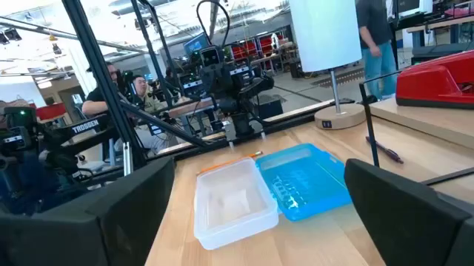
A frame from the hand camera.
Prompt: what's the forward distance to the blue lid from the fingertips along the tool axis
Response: 32.9 cm

